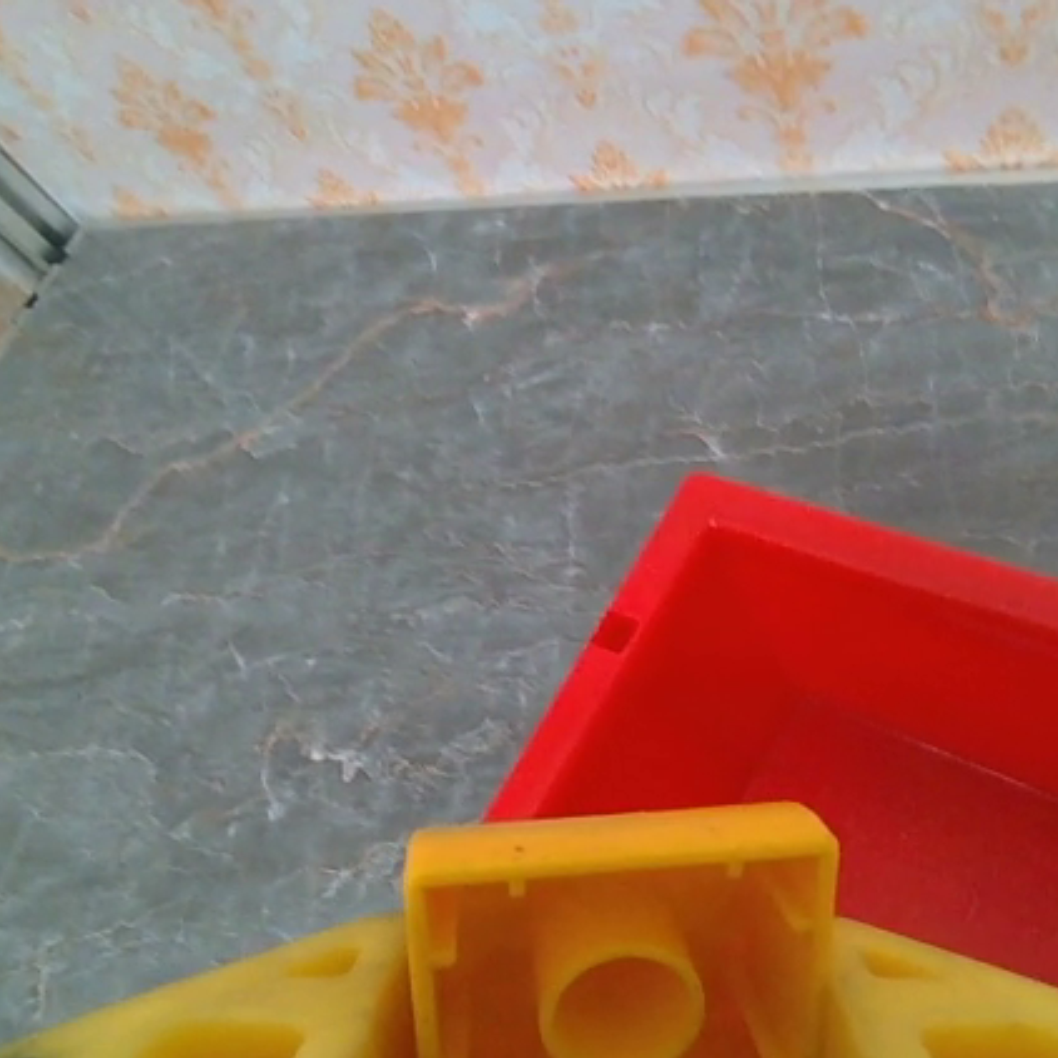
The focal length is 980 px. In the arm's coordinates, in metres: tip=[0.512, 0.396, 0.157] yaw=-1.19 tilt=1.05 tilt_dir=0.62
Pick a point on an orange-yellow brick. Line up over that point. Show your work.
Orange-yellow brick: at (620, 991)
Where the gripper would land: (613, 962)
Offset right in the picture ≈ 0.007 m
Offset up in the picture ≈ -0.005 m
Picture right, in the arm's axes = (cos(yaw), sin(yaw)) = (cos(-1.19), sin(-1.19)) = (0.372, -0.928)
Picture up, in the arm's axes = (-sin(yaw), cos(yaw)) = (0.928, 0.372)
Move = offset right × picture right + offset up × picture up = 0.007 × (0.372, -0.928) + (-0.005) × (0.928, 0.372) = (-0.002, -0.008) m
Target = tip + move = (0.512, 0.396) + (-0.002, -0.008) = (0.510, 0.388) m
Length of the move = √((-0.002)² + (-0.008)²) = 0.008 m
Already lined up (within 0.02 m)? 0.008 < 0.02, so yes
